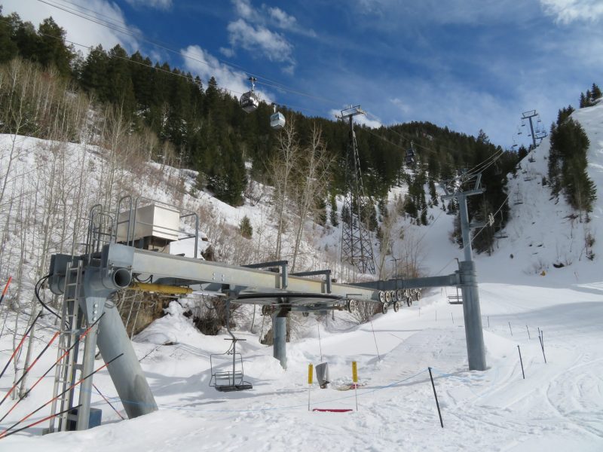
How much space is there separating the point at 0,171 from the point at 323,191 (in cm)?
1867

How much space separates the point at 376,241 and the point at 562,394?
5308 centimetres

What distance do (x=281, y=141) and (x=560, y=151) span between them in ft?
160

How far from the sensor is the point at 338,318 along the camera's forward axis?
35.2m

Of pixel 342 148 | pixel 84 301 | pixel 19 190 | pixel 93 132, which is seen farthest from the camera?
pixel 342 148

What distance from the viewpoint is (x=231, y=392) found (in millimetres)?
14453

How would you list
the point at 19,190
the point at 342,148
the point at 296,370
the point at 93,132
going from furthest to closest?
the point at 342,148 → the point at 93,132 → the point at 19,190 → the point at 296,370

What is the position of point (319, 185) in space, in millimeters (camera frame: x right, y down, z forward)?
(1257, -2745, 26281)

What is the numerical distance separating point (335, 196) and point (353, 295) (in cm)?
6108

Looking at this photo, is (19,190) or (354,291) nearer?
(354,291)

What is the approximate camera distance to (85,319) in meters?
7.77

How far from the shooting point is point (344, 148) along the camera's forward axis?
76625 mm

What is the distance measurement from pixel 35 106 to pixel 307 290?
104ft

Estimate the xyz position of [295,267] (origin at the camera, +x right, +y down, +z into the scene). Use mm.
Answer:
(-423, 3127, 28859)

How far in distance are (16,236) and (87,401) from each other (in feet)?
58.4

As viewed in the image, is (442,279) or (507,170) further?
(507,170)

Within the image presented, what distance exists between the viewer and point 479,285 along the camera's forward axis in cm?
4062

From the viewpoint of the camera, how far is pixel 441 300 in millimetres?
36031

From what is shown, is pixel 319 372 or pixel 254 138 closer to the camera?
pixel 319 372

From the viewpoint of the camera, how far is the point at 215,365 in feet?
54.7

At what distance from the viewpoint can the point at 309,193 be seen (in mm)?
24203

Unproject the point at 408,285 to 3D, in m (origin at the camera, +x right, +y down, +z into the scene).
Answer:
(4.34, 2.39, 15.59)

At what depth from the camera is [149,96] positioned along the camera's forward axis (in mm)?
59781
